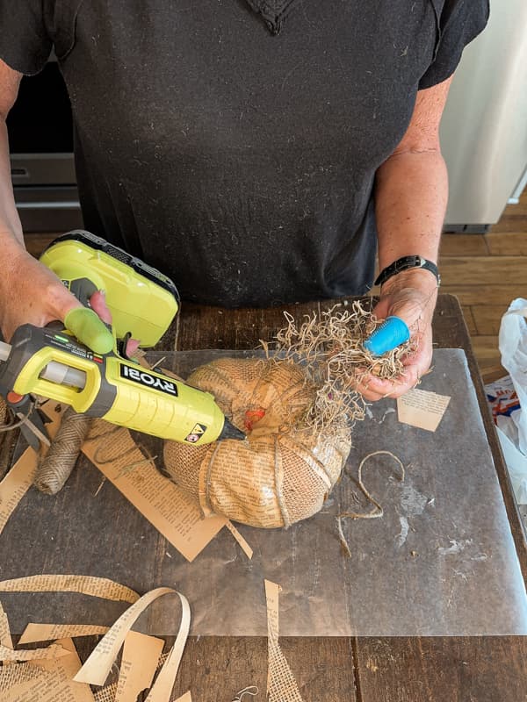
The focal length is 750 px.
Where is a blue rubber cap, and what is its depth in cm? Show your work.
Pixel: (387, 336)
Endpoints: (367, 350), (405, 323)
Size in pixels = sqrt((405 - 367)**2 + (350 - 323)**2) = 47 px
True size ~ 4.3 cm
Distance = focal length * true size / size in pixels = 750 * 4.3 / 47 = 68.6 cm
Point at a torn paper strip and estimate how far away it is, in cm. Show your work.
Pixel: (151, 490)
Endpoints: (93, 433), (205, 545)
Size in pixels = sqrt((205 - 93)**2 + (545 - 433)**2) = 158 px
True size ~ 16.5 cm
Distance = focal length * true size / size in pixels = 750 * 16.5 / 158 = 78.3 cm
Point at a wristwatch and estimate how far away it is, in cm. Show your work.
Pixel: (407, 267)
Endpoints: (379, 274), (436, 265)
Size in pixels = sqrt((436 - 379)**2 + (274 - 265)**2) = 58 px
True size ~ 5.9 cm
Distance = focal length * true size / size in pixels = 750 * 5.9 / 58 = 76.3 cm
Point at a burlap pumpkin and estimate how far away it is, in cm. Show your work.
Pixel: (268, 449)
Endpoints: (243, 360), (275, 526)
Size in pixels = sqrt((275 - 243)**2 + (526 - 360)**2) = 169 px
True size ~ 16.5 cm
Distance = focal length * true size / size in pixels = 750 * 16.5 / 169 = 73.2 cm
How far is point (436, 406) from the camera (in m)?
0.843
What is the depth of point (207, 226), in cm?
77.5
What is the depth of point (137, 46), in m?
0.648
